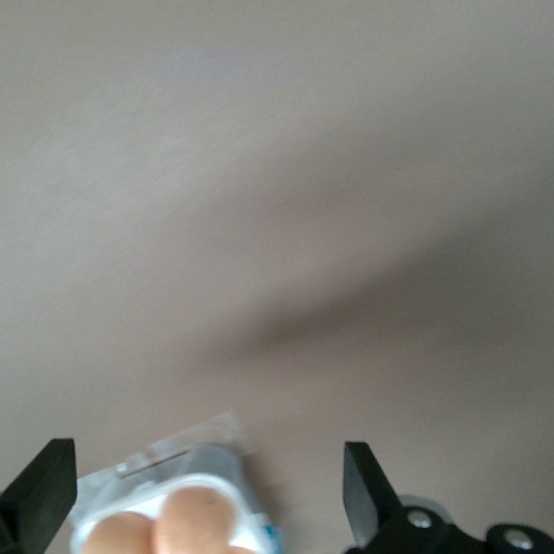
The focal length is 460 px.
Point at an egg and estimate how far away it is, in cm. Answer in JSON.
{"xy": [195, 525], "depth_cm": 24.4}
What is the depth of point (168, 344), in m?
0.26
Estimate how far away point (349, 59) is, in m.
0.22
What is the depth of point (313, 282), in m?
0.24
